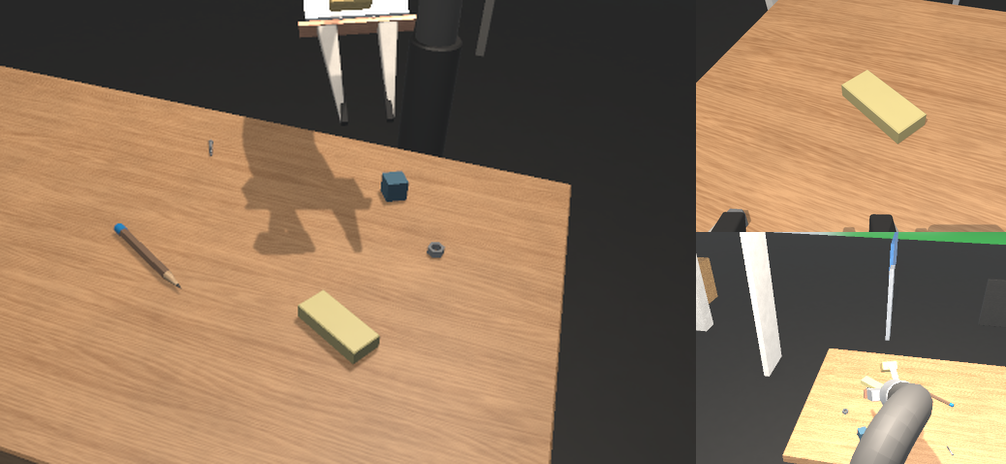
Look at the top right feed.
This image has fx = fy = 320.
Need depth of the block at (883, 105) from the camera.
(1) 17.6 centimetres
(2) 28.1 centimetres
(2) 28.1 centimetres
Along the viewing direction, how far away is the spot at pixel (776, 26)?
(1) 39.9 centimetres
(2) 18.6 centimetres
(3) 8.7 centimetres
(1) 39.9 centimetres
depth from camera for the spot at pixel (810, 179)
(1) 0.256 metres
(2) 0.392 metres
(1) 0.256 metres
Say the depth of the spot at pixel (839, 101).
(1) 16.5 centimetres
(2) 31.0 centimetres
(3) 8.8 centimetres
(2) 31.0 centimetres
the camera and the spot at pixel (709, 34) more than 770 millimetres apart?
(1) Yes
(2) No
(1) Yes
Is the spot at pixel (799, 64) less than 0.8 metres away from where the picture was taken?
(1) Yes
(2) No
(1) Yes
